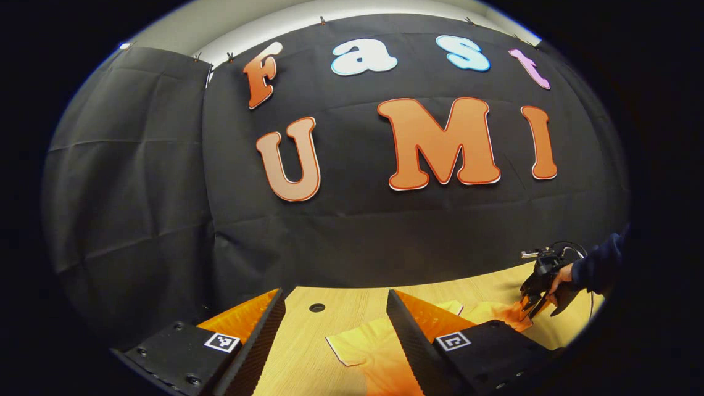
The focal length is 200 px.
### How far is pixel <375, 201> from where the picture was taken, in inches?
Approximately 22.9 in

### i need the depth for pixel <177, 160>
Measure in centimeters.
Approximately 54.4 cm

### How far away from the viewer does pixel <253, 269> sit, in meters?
Approximately 0.726 m

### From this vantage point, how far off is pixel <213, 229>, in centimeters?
Approximately 70.3 cm

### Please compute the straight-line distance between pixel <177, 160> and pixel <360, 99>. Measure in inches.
Approximately 28.9 in

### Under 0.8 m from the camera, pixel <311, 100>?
Yes

